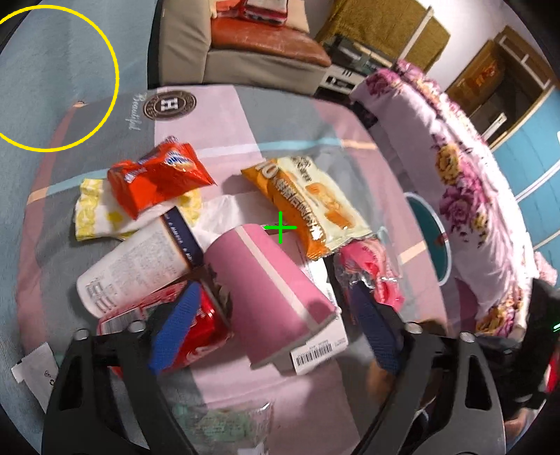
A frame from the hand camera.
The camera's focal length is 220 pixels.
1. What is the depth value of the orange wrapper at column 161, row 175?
Approximately 16.1 cm.
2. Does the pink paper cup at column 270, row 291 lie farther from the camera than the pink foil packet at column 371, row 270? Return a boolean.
False
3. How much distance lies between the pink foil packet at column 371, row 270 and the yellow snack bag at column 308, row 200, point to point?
Approximately 9.3 cm.
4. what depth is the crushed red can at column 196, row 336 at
Approximately 11.8 cm.
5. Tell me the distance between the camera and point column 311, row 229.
Approximately 18.0 cm.
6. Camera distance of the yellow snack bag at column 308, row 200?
Approximately 20.6 cm.
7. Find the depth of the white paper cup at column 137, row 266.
Approximately 12.8 cm.
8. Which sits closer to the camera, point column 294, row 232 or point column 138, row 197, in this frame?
Point column 138, row 197.
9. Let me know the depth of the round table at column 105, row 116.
Approximately 21.5 cm.
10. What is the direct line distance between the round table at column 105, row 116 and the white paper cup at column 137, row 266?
Approximately 26.5 cm.
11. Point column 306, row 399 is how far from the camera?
Approximately 16.0 cm.
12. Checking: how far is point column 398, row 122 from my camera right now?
Approximately 57.6 cm.
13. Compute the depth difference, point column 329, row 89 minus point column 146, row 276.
Approximately 115.5 cm.
